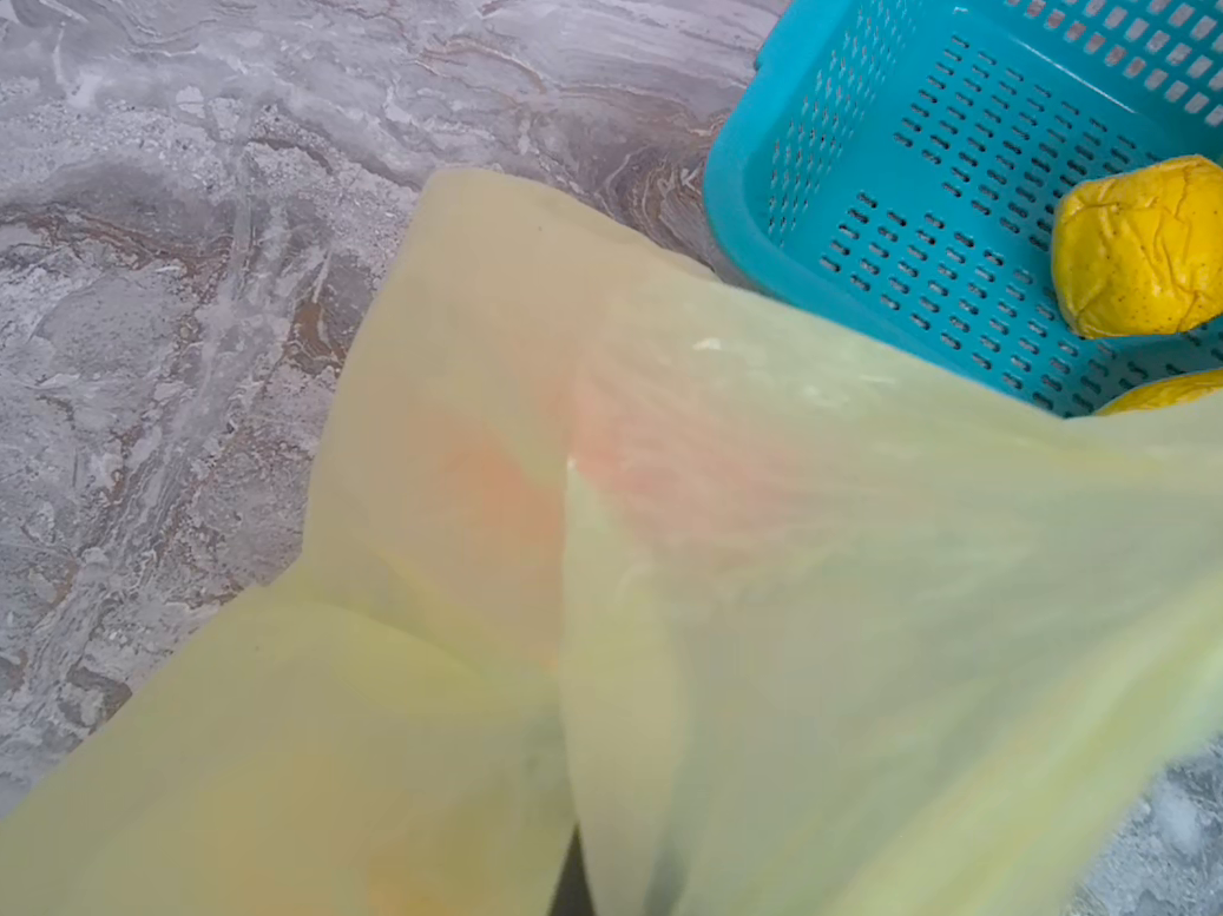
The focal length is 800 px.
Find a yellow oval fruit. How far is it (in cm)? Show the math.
Pixel: (1156, 241)
Opposite edges: (1135, 171), (1177, 331)
Apparent size = sqrt((1177 - 1135)^2 + (331 - 171)^2) = 165 px
Real size ≈ 6.0 cm
Distance = focal length * real size / apparent size = 800 * 6.0 / 165 = 29.1 cm
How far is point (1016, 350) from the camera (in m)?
0.349
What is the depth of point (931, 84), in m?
0.384
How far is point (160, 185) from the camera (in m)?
0.345
